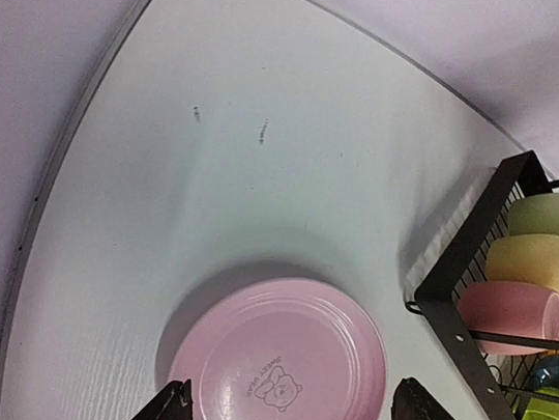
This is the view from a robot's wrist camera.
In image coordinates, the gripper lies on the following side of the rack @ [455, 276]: left.
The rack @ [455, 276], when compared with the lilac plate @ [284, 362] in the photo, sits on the right.
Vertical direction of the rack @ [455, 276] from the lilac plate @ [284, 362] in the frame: up
